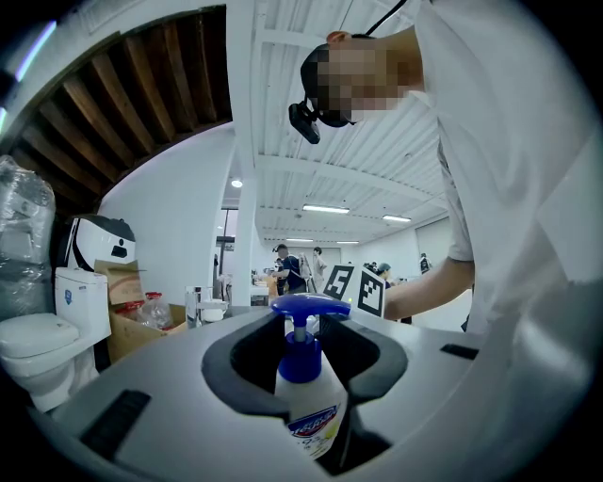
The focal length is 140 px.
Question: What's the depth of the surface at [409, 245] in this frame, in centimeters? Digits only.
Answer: 452.6

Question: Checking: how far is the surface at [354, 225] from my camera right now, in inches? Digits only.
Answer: 186.9

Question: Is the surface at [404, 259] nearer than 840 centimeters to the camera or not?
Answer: yes

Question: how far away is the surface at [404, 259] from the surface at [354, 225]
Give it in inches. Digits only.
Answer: 89.8

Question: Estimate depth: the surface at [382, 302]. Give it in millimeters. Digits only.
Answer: 174

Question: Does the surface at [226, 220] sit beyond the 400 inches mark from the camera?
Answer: no

